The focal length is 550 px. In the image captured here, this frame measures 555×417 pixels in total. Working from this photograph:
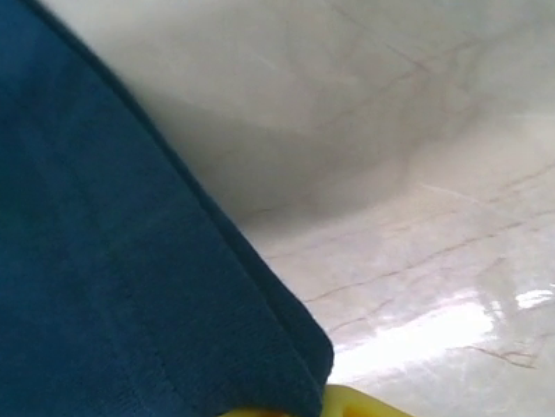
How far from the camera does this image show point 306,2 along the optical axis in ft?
0.389

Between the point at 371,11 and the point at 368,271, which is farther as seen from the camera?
the point at 368,271

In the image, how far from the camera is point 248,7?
0.122 meters

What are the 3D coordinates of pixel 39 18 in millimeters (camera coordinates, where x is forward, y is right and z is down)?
(134, -57, -46)

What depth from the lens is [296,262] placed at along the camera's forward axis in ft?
0.463

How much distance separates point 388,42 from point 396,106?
0.55 inches

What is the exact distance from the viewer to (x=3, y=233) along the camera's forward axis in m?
0.135

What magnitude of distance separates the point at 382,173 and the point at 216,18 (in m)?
0.052

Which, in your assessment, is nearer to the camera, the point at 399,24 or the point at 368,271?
the point at 399,24

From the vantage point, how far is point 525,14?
109mm

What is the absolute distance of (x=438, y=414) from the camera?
0.148 m

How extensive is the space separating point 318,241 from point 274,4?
57 millimetres

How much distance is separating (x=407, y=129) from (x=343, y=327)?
0.055 meters

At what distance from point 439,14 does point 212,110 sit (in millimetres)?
56

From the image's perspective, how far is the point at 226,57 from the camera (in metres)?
0.127

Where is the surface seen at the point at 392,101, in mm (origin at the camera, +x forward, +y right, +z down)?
(122, 26, -24)

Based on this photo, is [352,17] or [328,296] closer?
[352,17]

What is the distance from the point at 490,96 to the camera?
0.382 ft

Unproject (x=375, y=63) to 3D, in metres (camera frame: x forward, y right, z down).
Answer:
(0.120, 0.022, -0.032)

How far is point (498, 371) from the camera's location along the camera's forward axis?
139 mm

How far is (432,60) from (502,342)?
0.238ft
